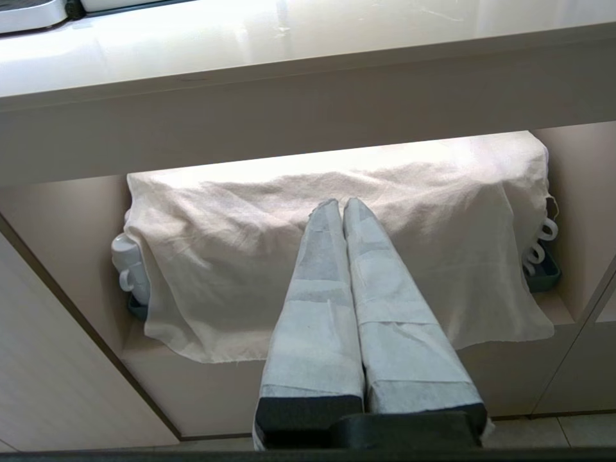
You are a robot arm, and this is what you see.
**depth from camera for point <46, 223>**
59.1 cm

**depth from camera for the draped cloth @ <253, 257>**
72.5 cm

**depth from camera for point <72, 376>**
76.5 cm

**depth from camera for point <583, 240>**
66.6 cm

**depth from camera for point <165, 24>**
53.0 cm

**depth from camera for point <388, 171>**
73.6 cm

